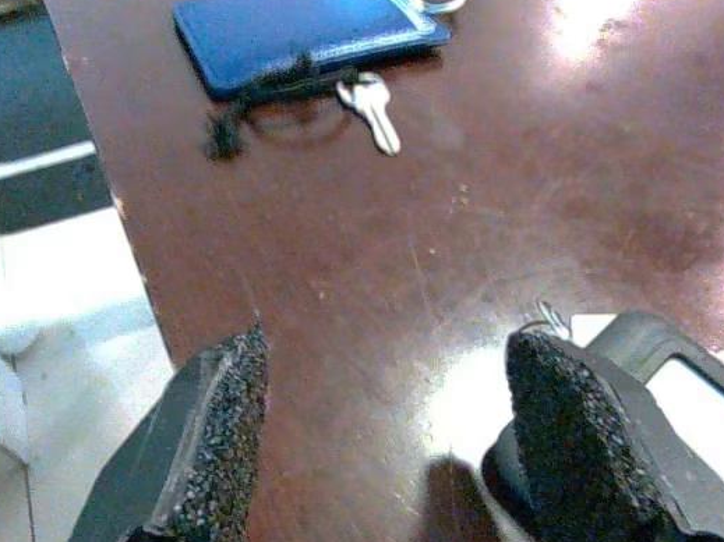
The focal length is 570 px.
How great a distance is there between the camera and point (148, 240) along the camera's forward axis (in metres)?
0.17

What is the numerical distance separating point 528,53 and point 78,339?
92.8cm

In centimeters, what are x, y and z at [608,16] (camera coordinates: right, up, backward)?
(12.5, 13.0, -29.2)

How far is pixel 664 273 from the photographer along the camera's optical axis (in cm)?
17.0

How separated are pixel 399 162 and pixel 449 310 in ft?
0.22

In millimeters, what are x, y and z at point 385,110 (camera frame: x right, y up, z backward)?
(9, 63, -223)

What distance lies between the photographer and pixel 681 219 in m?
0.19

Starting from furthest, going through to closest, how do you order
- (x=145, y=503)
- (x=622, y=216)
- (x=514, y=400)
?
1. (x=622, y=216)
2. (x=514, y=400)
3. (x=145, y=503)

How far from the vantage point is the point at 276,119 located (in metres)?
0.22

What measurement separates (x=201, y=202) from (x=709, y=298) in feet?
0.51

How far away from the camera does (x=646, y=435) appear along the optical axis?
2.99 inches

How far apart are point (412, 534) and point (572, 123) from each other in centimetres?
17.1

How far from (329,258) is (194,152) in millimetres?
70

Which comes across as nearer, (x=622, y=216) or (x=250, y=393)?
(x=250, y=393)

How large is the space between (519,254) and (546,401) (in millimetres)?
84

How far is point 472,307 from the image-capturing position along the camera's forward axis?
0.518 ft

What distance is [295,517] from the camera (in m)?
0.12

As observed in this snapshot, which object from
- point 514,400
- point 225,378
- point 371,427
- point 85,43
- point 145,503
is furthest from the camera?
point 85,43

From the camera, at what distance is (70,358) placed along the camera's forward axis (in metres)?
0.93

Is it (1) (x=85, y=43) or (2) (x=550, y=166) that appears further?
(1) (x=85, y=43)

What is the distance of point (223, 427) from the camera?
80mm

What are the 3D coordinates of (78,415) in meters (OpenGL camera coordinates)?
(-0.449, -0.230, -0.866)

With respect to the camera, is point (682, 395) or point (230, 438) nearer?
point (230, 438)
